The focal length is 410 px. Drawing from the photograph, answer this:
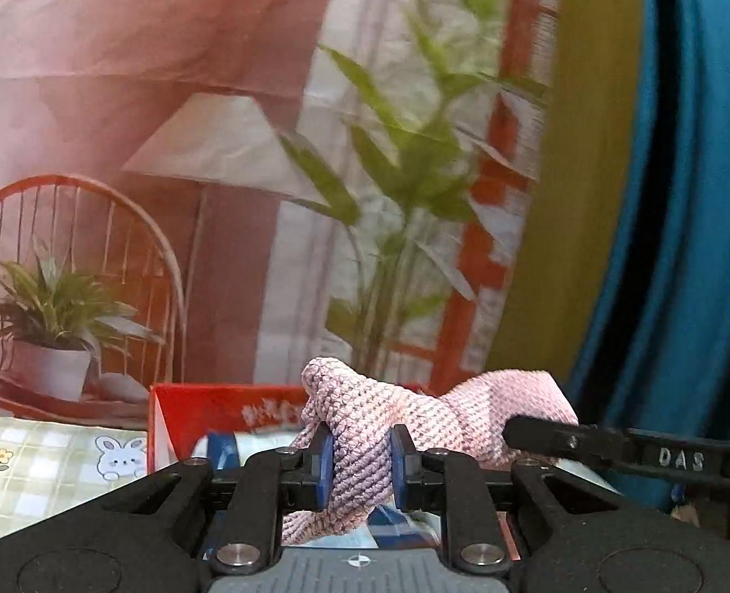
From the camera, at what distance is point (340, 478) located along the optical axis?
0.119 meters

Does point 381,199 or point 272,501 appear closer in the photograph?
point 272,501

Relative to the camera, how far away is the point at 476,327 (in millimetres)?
652

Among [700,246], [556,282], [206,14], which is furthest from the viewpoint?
[556,282]

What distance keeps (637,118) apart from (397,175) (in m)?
0.549

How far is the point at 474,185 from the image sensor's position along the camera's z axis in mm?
579

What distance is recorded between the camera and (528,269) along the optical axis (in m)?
0.663

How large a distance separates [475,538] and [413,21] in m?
0.611

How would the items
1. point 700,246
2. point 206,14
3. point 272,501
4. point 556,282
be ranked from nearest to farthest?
point 272,501
point 206,14
point 700,246
point 556,282

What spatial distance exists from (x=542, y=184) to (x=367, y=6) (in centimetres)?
39.0

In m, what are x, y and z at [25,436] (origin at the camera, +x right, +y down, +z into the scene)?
(-0.418, 0.162, 0.353)

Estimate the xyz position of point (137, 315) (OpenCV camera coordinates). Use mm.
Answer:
(-310, 22, 502)

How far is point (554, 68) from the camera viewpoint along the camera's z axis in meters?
0.559

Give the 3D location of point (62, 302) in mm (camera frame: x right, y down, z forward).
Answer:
(-421, -1, 462)

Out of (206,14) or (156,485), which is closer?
(156,485)

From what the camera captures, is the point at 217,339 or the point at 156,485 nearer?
the point at 156,485

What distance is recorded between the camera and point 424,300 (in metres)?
0.611

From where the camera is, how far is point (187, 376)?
54.7 cm

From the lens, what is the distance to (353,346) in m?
0.602

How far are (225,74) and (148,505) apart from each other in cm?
51.6

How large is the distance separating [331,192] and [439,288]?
0.213 meters

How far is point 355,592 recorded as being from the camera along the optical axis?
0.048 metres

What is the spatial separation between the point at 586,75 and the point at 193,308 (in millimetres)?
758
